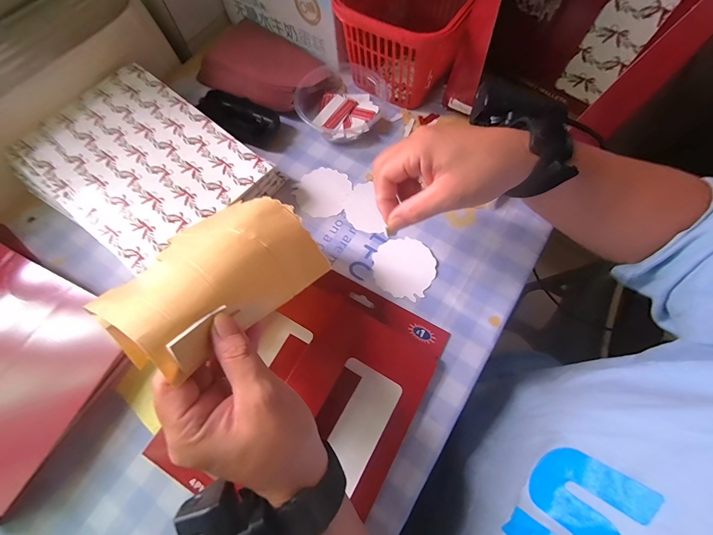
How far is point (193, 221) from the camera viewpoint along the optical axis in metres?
0.322

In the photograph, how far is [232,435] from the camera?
0.175 metres

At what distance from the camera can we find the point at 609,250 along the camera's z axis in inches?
11.67

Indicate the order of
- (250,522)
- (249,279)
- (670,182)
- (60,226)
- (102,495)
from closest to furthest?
(250,522) < (249,279) < (670,182) < (102,495) < (60,226)

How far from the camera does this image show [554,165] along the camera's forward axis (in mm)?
219

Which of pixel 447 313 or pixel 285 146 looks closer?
pixel 447 313

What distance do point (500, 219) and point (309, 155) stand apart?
0.828 feet

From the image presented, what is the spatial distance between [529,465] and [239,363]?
232mm

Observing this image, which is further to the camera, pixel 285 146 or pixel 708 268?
pixel 285 146

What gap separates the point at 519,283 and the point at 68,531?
485 millimetres

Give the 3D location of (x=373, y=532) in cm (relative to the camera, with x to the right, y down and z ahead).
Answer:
(1.5, 22.3, 26.3)

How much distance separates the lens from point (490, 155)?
21.7 cm

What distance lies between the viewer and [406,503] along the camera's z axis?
0.896ft

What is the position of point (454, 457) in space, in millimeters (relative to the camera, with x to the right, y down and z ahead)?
(110, 214, 350)

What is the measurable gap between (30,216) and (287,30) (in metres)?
0.421

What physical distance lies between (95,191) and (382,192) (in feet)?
1.031

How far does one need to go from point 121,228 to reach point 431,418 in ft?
1.181

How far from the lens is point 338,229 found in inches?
14.61

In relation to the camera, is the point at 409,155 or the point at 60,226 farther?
the point at 60,226

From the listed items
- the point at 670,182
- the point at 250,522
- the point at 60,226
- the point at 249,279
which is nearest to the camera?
the point at 250,522

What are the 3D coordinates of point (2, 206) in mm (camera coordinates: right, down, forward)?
(-437, -75, 385)

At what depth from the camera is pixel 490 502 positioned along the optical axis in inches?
9.95

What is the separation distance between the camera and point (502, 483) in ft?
0.832
